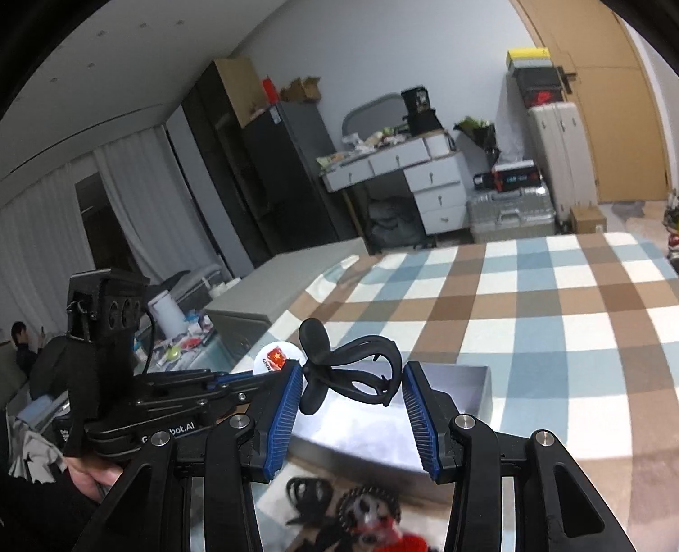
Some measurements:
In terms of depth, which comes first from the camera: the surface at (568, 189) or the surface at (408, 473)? the surface at (408, 473)
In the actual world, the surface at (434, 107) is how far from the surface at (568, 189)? about 1.1 meters
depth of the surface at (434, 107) about 1.7 meters
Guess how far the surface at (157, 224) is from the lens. about 2.8 meters
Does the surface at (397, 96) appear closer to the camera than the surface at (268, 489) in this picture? nope
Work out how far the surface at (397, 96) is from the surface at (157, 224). about 2.9 meters
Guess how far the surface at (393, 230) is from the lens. about 2.0 meters
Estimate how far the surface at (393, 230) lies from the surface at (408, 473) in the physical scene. about 1.9 meters
